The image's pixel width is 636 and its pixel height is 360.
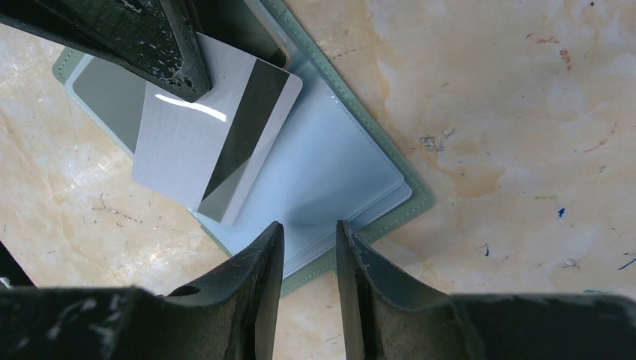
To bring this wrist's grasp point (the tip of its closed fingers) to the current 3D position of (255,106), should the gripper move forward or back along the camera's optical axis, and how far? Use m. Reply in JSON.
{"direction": "back", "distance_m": 0.019}

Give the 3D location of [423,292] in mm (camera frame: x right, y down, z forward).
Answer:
(23, 24, 71)

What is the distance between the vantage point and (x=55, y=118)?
16.8cm

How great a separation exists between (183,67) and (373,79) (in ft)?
0.237

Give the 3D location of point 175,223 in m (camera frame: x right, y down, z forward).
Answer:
(-0.078, 0.023, 0.176)

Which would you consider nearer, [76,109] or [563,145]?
[563,145]

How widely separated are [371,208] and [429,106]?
49 mm

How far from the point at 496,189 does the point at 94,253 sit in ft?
0.737

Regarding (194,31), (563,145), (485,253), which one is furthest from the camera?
(485,253)

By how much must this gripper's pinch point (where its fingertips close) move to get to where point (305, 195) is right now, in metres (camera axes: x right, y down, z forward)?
(-0.002, -0.014, 0.000)

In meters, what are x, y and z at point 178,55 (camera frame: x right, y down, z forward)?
(-0.045, -0.040, 0.103)

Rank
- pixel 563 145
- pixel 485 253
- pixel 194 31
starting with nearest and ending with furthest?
pixel 194 31 → pixel 563 145 → pixel 485 253

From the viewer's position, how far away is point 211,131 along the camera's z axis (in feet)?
0.449

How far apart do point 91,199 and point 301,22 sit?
151 millimetres

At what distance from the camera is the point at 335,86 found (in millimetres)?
133

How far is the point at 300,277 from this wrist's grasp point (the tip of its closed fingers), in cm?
3.5

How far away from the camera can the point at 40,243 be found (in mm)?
201

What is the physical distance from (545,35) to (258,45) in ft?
0.352

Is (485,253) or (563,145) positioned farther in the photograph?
(485,253)

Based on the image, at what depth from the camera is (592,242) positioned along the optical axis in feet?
0.454

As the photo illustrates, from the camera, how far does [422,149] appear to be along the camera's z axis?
0.138m

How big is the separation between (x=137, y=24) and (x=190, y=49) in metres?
0.016

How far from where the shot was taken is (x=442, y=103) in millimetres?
131

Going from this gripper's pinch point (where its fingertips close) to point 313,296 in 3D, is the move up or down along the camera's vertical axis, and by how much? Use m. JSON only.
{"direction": "down", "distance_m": 0.042}

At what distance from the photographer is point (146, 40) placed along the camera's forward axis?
99 mm

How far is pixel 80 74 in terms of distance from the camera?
0.154m

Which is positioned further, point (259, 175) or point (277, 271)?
point (259, 175)
